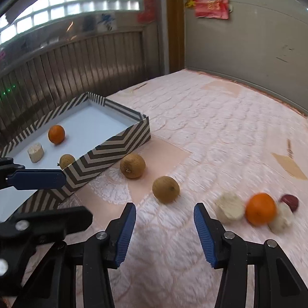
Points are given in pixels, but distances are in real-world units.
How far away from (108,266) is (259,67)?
732 millimetres

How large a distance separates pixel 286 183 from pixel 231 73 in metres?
0.603

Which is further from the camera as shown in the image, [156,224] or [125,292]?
[156,224]

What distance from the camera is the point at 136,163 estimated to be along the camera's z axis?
0.497ft

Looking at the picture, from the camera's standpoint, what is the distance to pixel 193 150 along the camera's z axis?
7.43 inches

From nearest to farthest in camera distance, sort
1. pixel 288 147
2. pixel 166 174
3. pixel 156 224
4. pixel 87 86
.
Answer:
1. pixel 156 224
2. pixel 166 174
3. pixel 288 147
4. pixel 87 86

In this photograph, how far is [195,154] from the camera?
18.4 centimetres

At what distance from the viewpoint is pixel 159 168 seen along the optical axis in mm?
172

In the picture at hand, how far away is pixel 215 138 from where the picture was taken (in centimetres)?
20.3

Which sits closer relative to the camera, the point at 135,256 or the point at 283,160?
the point at 135,256

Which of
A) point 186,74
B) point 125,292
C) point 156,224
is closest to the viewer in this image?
point 125,292

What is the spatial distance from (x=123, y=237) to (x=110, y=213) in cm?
6.2

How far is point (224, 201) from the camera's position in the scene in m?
0.117

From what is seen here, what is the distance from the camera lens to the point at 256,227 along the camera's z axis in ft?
0.348

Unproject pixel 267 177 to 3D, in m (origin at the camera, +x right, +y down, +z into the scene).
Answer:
(0.143, 0.026, 0.146)

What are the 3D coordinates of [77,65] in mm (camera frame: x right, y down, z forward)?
(-247, -293, 371)

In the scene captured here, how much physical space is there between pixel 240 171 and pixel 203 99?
20.5 cm

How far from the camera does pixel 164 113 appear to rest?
266 millimetres

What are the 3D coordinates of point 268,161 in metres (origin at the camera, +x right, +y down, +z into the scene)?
(0.163, 0.006, 0.166)

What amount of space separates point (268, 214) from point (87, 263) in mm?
142

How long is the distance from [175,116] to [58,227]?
0.779ft

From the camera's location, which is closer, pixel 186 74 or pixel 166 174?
pixel 166 174

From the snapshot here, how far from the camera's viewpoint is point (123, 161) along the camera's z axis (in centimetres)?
15.5
